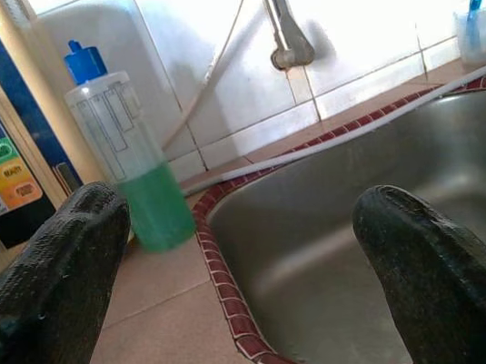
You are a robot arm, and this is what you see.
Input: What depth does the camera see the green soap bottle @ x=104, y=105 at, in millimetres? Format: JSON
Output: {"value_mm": 319}
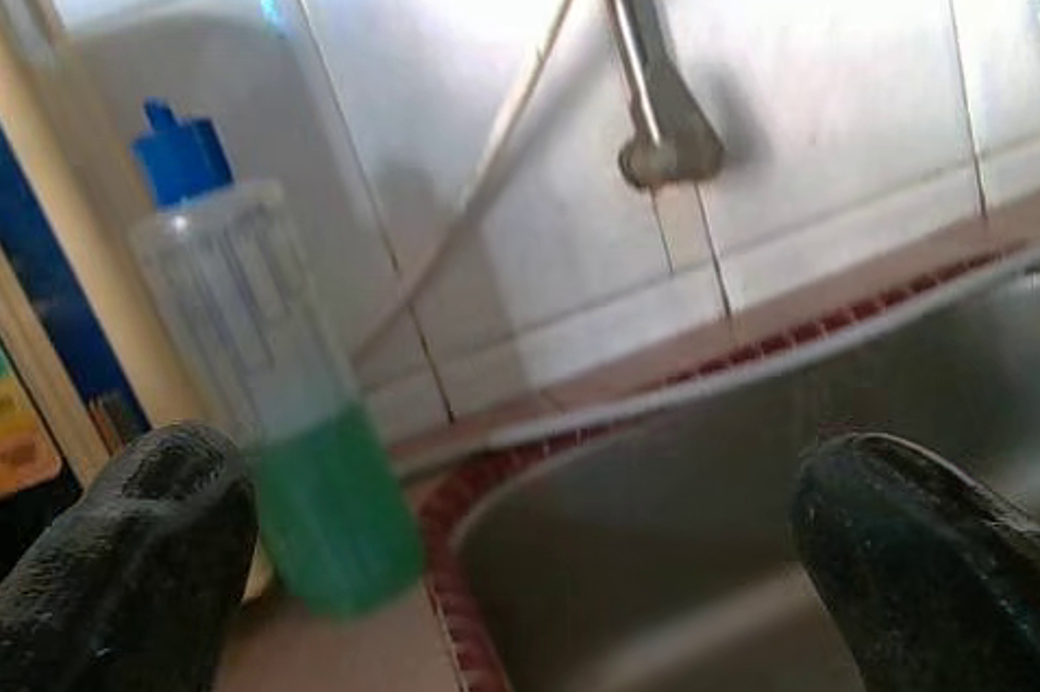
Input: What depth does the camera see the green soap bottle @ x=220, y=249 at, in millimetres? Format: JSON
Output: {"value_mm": 317}
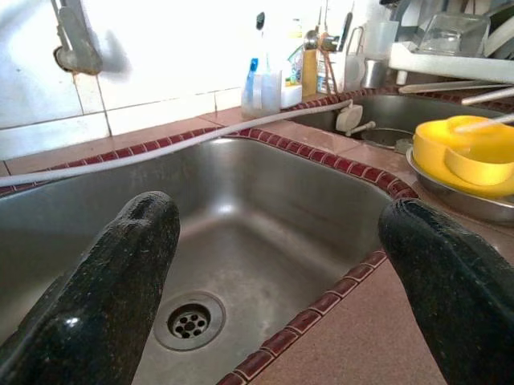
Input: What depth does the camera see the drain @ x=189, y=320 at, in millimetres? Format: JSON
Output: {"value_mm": 404}
